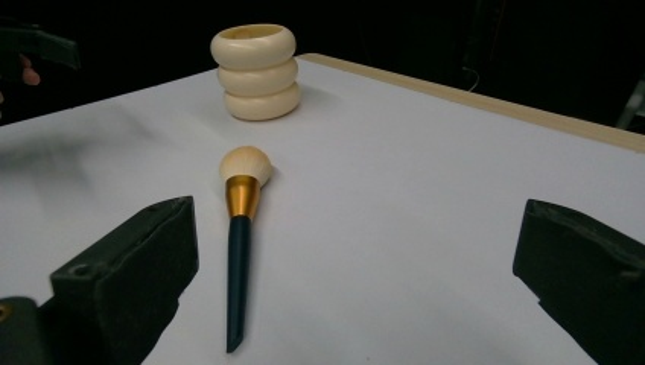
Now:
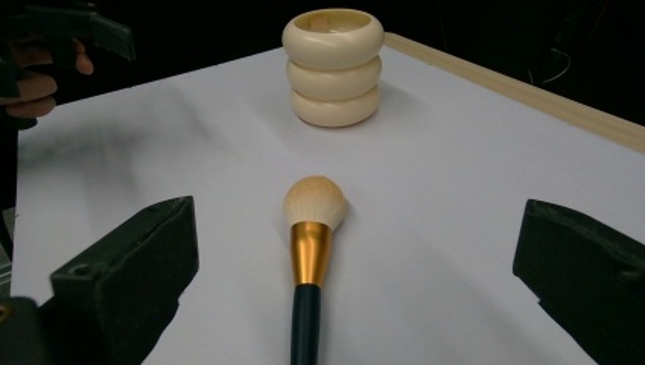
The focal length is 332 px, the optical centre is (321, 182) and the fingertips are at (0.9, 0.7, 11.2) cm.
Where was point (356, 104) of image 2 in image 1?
[279, 98]
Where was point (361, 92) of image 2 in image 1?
[282, 87]
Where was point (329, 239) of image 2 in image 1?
[257, 187]
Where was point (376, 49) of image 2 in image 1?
[290, 51]
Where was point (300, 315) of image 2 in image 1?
[233, 239]
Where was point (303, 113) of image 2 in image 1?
[235, 110]
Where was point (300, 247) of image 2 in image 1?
[232, 192]
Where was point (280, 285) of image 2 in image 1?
[219, 228]
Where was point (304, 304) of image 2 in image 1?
[237, 230]
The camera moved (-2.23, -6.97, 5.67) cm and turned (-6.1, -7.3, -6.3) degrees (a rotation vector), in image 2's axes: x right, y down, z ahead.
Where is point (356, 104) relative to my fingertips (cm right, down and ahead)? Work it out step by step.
Match in image 1: (279, 98)
Lens distortion: small
Without the rotation = (279, 98) rotated by (6.1, 7.3, 6.3) degrees = (332, 58)
Disparity in y = 58 − 104 = -46 px
Pixels from centre = 58 − 182 = -124 px
Depth = (focal length × move down − pixels from centre × move ahead) ÷ disparity = (332 × (-6.97) − (-124) × 5.67) ÷ (-46) = (-2314.04 − (-703.08)) ÷ (-46) = -1610.96 ÷ (-46) = 35.0 cm
Right of the camera = (x − centre x) × depth ÷ focal length = (356 − 321) × 35.0 ÷ 332 = 3.7 cm
Down from the camera = (y − centre y) × depth ÷ focal length = (104 − 182) × 35.0 ÷ 332 = -8.2 cm
From the fingertips = (right, down, depth) − fingertips = (3.7, -8.2, 35.0) − (0.9, 0.7, 11.2) = (2.8, -8.9, 23.8) cm
Is that point where the fingertips would close? no
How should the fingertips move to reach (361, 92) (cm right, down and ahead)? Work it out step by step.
Match in image 1: (282, 87)
Lens distortion: small
Without the rotation = (282, 87) rotated by (6.1, 7.3, 6.3) degrees = (337, 46)
Disparity in y = 46 − 92 = -46 px
Pixels from centre = 46 − 182 = -136 px
Depth = (focal length × move down − pixels from centre × move ahead) ÷ disparity = (332 × (-6.97) − (-136) × 5.67) ÷ (-46) = (-2314.04 − (-771.12)) ÷ (-46) = -1542.92 ÷ (-46) = 33.5 cm
Right of the camera = (x − centre x) × depth ÷ focal length = (361 − 321) × 33.5 ÷ 332 = 4.0 cm
Down from the camera = (y − centre y) × depth ÷ focal length = (92 − 182) × 33.5 ÷ 332 = -9.1 cm
From the fingertips = (right, down, depth) − fingertips = (4.0, -9.1, 33.5) − (0.9, 0.7, 11.2) = (3.1, -9.8, 22.3) cm
Is that point where the fingertips would close? no
